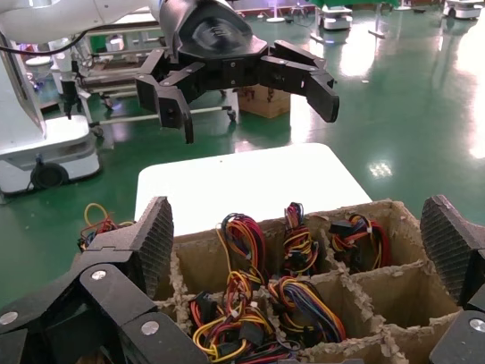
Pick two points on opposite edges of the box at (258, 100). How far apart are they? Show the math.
Real size ≈ 47.8 cm
Edge pixels: (237, 95), (289, 108)
Size in the image = √((289 - 237)² + (108 - 95)²) = 54 px
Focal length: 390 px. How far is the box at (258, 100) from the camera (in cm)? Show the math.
Distance from the camera = focal length × real size / size in the image = 390 × 47.8 / 54 = 345.2 cm
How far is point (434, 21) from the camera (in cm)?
627.1
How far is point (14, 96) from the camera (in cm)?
216.4
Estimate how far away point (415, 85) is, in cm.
386.5
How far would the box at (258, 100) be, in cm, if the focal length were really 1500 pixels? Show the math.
Distance from the camera = focal length × real size / size in the image = 1500 × 47.8 / 54 = 1327.8 cm
